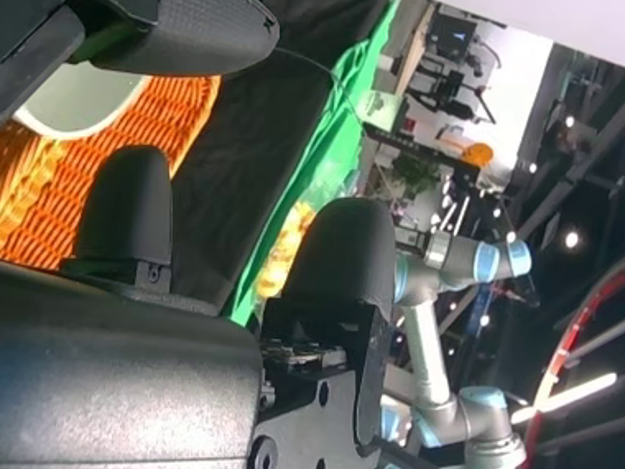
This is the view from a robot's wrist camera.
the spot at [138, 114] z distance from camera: 52.4 cm
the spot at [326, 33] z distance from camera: 119.2 cm
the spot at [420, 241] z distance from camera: 127.9 cm
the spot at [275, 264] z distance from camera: 107.3 cm
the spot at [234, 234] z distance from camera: 100.4 cm
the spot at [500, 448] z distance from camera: 156.9 cm
